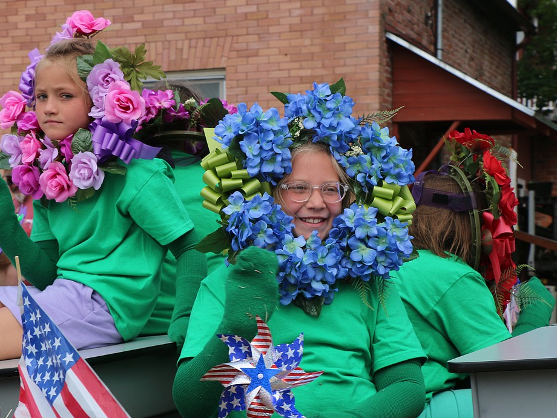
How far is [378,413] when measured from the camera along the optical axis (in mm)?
2359

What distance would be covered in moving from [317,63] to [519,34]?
8024 millimetres

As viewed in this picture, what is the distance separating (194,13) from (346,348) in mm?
6947

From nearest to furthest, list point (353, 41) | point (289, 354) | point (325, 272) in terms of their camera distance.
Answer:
1. point (289, 354)
2. point (325, 272)
3. point (353, 41)

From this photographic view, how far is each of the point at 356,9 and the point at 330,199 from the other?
6109 mm

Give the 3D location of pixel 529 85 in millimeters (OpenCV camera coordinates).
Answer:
(4255, -2090, 13622)

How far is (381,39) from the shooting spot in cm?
829

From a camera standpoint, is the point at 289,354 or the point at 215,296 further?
the point at 215,296

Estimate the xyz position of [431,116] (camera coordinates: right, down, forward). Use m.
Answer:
(1.65, -1.00, 8.70)

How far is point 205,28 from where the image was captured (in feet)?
29.0

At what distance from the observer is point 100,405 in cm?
190

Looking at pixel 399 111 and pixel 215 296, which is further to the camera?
pixel 399 111

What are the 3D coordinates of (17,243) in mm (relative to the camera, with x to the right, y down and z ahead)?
(-1053, 141, 3295)

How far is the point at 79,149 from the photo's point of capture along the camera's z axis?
10.9 feet

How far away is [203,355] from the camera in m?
2.29

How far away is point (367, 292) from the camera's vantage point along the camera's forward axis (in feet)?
8.59

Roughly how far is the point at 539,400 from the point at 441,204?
127 centimetres

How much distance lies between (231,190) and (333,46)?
20.0 ft

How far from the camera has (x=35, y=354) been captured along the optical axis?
2046 mm

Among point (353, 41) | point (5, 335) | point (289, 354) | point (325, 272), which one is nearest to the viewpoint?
point (289, 354)

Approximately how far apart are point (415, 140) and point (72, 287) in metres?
7.43

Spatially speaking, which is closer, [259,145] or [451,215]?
[259,145]

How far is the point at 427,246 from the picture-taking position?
10.6 feet
